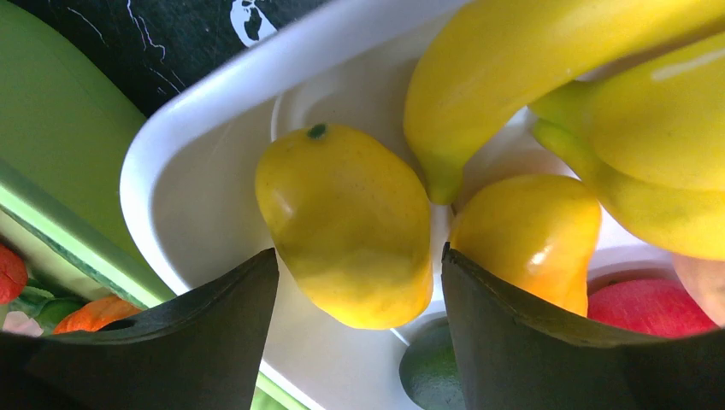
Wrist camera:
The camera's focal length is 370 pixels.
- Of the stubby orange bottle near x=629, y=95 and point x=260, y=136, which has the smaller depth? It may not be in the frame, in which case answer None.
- None
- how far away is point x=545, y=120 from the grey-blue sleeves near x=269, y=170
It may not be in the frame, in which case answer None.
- None
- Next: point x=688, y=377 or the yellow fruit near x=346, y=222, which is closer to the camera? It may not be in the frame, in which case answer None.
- point x=688, y=377
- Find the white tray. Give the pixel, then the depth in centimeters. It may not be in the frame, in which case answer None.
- x=197, y=196, 11 centimetres
